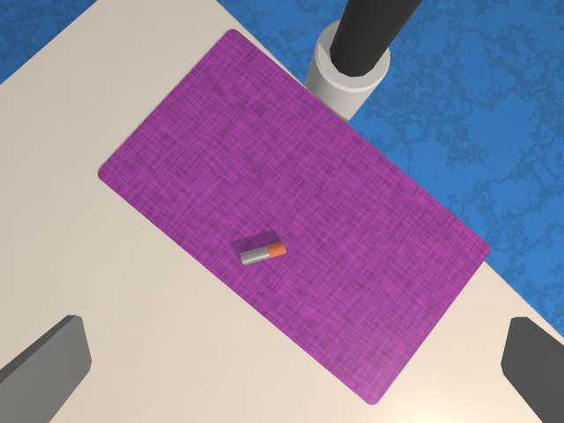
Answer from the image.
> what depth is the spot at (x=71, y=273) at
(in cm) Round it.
Its depth is about 34 cm.
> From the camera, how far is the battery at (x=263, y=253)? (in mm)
343 mm, roughly.
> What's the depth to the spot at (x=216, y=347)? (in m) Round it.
It's about 0.35 m away.
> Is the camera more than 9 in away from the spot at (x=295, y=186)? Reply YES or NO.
YES
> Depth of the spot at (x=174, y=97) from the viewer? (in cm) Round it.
Around 36 cm.
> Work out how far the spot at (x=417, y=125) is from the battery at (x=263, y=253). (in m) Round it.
Somewhere around 0.97 m.
